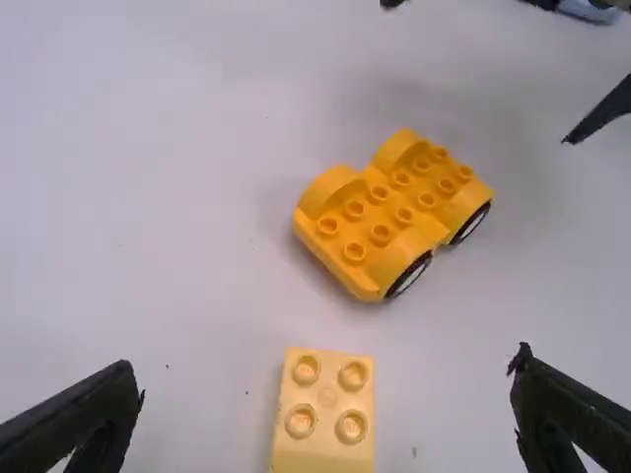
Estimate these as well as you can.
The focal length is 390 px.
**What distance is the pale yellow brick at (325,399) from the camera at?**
0.125 m, roughly.

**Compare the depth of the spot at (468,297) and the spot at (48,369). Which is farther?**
The spot at (468,297) is the more distant one.

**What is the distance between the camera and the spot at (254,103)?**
The spot at (254,103) sits about 0.240 m away.

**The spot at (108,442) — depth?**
0.083 m from the camera.

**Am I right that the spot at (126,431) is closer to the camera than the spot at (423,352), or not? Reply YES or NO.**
YES

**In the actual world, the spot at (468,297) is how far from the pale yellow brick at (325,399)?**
About 0.092 m apart.

